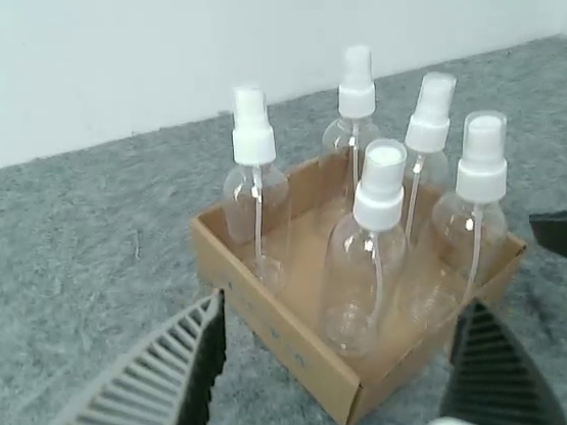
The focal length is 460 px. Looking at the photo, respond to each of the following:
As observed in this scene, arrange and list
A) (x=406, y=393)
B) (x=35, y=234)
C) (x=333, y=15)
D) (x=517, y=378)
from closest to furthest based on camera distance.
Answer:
(x=517, y=378) < (x=406, y=393) < (x=35, y=234) < (x=333, y=15)

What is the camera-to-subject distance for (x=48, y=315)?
13.34 inches

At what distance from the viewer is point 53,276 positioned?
37.0 centimetres

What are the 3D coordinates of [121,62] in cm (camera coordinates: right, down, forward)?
(-17.6, -16.2, 50.4)

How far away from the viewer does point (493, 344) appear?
0.309 ft

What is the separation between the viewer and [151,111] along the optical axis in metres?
0.55

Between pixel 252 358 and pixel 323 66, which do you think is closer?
pixel 252 358

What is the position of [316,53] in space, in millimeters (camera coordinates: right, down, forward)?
(42, -203, 602)

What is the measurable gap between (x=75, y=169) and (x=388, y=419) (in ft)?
1.21

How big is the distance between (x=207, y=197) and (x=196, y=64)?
18.9cm

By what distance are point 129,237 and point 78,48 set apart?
8.63 inches

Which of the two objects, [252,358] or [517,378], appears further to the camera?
[252,358]

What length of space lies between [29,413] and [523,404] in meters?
0.31

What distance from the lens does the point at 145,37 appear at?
1.640ft

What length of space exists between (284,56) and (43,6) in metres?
0.27

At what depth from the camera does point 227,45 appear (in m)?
0.54

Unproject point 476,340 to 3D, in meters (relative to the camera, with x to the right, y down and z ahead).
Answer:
(0.039, 0.026, 0.096)

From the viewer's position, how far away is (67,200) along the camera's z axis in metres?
0.43

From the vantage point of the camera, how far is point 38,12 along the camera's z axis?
0.45 metres

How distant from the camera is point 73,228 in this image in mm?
407

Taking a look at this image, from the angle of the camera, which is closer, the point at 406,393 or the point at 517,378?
the point at 517,378

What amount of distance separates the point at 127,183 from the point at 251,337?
224 mm

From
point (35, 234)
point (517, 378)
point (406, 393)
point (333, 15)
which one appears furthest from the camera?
point (333, 15)
